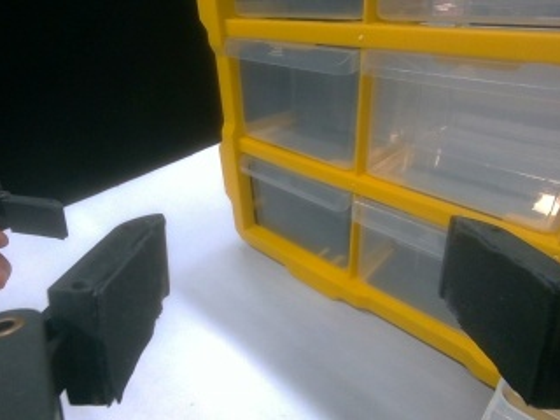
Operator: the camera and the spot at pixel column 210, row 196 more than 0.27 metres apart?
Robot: yes
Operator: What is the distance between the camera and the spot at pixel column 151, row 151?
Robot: 0.561 metres
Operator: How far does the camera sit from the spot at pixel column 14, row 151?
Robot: 0.444 metres
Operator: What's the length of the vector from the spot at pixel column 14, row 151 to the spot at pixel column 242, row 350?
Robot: 0.374 metres
